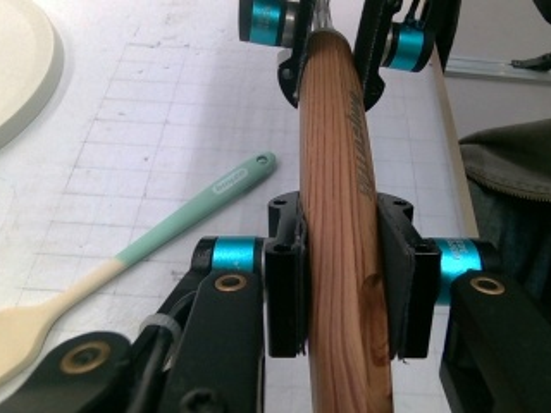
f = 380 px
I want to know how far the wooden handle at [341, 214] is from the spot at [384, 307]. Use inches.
~1 in.
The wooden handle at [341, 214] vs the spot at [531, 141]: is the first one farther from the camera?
No.
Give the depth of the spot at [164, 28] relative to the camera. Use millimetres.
~308 mm.
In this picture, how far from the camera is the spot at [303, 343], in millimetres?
~81 mm.
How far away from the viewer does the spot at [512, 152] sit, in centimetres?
~36 cm.
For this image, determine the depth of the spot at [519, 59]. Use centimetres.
~114 cm.
